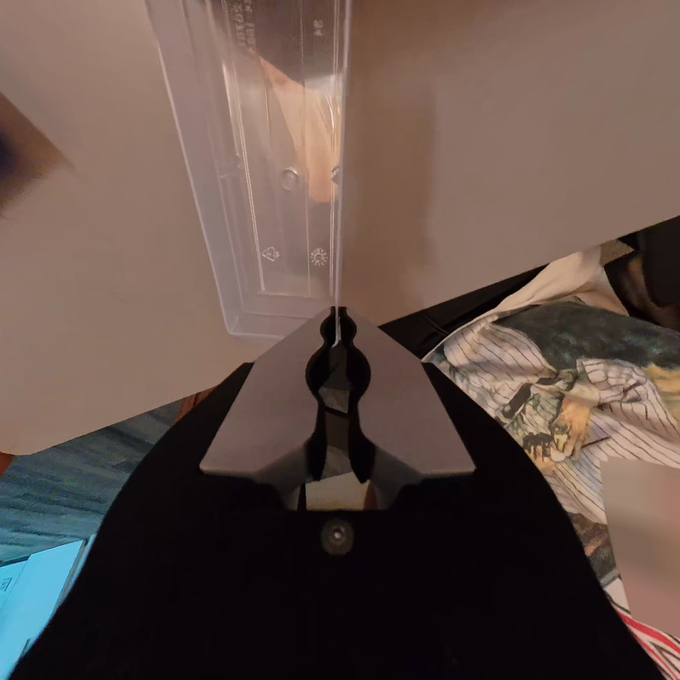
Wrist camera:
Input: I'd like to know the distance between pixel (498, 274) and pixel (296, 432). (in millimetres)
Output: Pixel (296, 432) lies at a distance from pixel (498, 274) of about 267 mm.
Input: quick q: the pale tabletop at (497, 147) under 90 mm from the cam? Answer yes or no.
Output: no
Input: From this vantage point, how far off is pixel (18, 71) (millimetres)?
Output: From the viewpoint of this photo, pixel (18, 71) is 149 mm away.
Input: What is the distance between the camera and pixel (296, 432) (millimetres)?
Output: From where the picture was taken, pixel (296, 432) is about 73 mm away.
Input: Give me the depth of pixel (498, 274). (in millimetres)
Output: From where the picture was taken, pixel (498, 274) is about 268 mm away.
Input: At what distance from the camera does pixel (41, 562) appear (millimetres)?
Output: Pixel (41, 562) lies at roughly 3157 mm from the camera.
